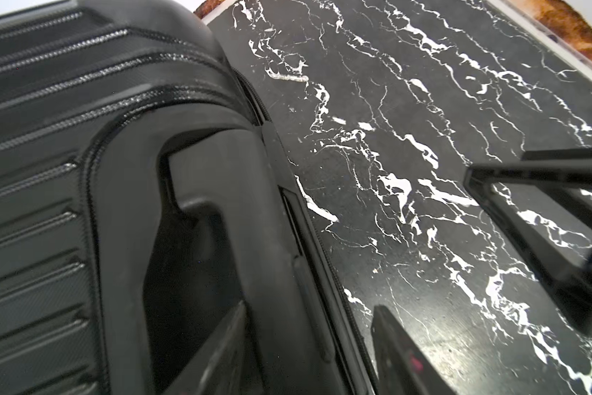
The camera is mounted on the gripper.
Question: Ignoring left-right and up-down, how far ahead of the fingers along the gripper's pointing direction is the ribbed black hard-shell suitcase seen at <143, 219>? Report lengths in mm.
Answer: Roughly 14 mm ahead of the tips.

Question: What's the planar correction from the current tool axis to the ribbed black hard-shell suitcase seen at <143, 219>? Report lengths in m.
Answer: It's 0.065 m to the left and 0.035 m up in the gripper's frame.

